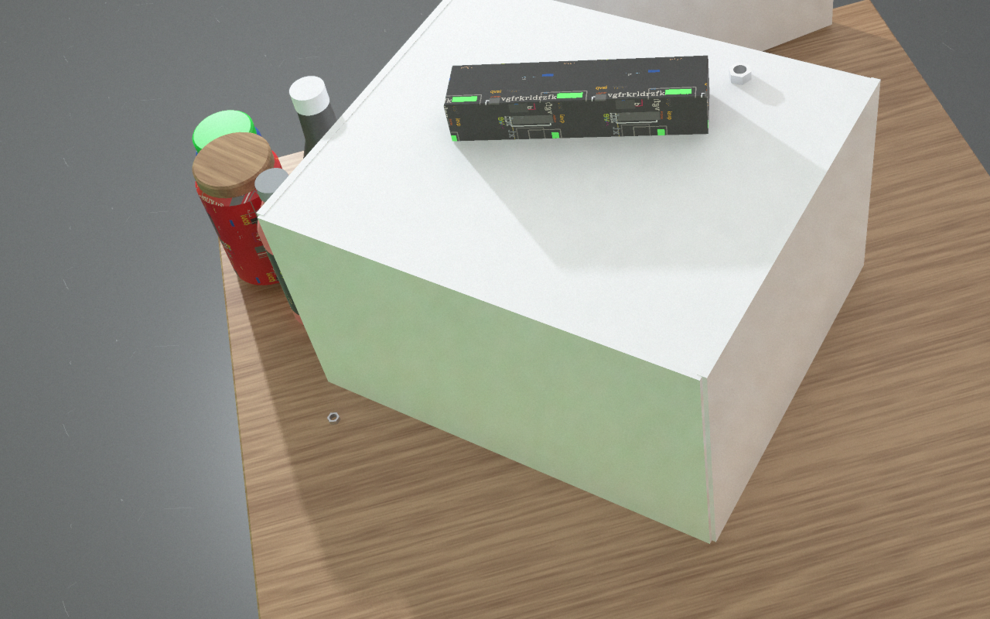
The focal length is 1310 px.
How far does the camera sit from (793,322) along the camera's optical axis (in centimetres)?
101.5

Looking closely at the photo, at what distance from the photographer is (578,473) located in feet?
3.469

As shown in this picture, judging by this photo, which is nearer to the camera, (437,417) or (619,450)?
(619,450)

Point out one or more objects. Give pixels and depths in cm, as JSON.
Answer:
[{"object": "box", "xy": [578, 99], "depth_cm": 99.2}, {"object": "nut", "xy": [742, 70], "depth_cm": 103.7}]

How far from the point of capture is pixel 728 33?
1.337m

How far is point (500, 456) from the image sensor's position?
1109 mm

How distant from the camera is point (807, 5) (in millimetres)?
1349

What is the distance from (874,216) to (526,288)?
436 mm

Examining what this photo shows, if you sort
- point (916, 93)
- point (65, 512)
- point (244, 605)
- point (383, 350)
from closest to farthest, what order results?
point (383, 350), point (916, 93), point (244, 605), point (65, 512)

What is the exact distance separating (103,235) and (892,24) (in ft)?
4.825

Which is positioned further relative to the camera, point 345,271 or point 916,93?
point 916,93

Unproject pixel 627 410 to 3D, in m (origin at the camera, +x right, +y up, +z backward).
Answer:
(0.095, -0.072, -0.939)

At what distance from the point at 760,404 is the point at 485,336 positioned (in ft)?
0.728

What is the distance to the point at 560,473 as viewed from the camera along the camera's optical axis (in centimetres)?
107.5

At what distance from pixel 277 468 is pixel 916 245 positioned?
60.3cm

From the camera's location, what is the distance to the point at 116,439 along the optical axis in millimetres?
2047

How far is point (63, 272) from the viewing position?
2300 mm

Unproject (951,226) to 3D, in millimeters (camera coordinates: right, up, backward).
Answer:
(414, 75, -1189)
